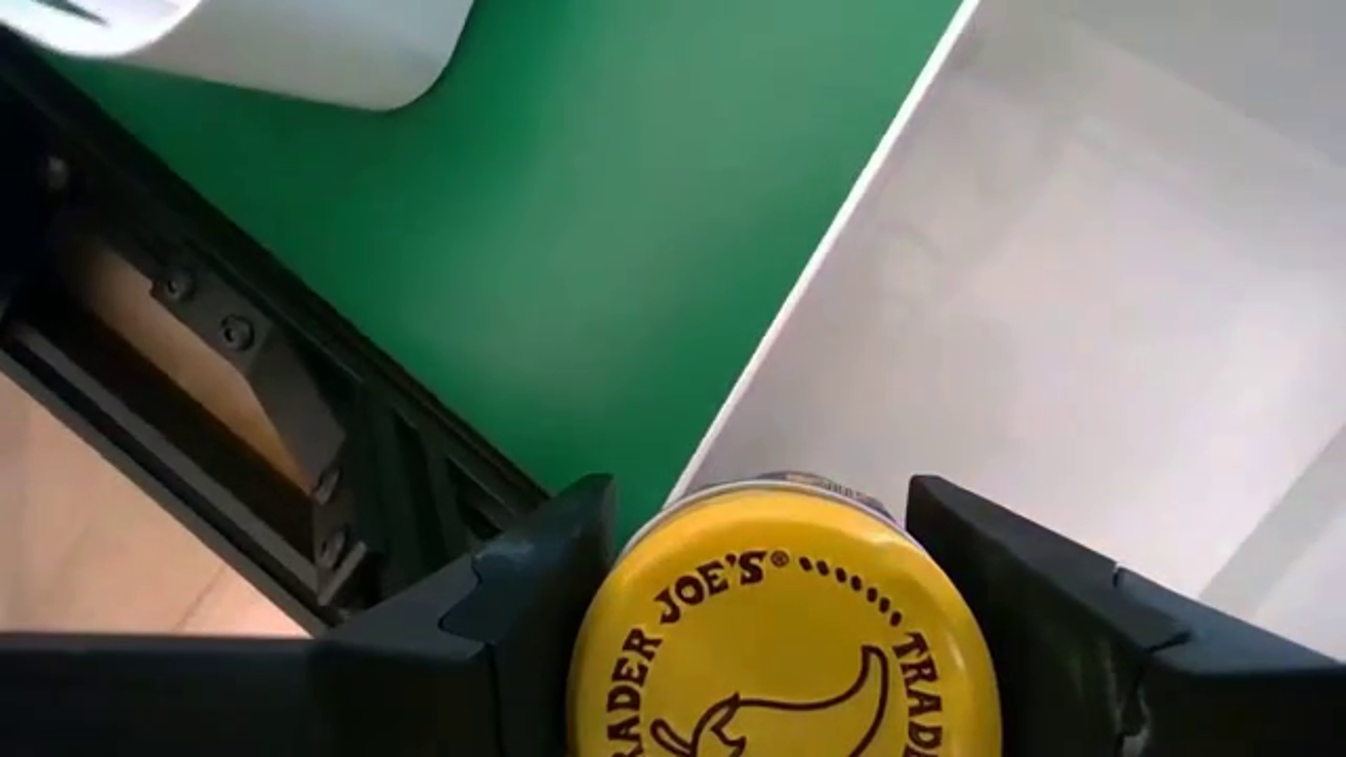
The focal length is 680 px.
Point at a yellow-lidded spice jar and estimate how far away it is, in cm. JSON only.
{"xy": [777, 629], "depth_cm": 7.2}
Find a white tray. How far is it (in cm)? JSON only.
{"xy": [1094, 274], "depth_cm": 16.6}
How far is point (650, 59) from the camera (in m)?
0.17
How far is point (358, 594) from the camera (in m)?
0.15
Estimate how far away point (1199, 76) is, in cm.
15.5
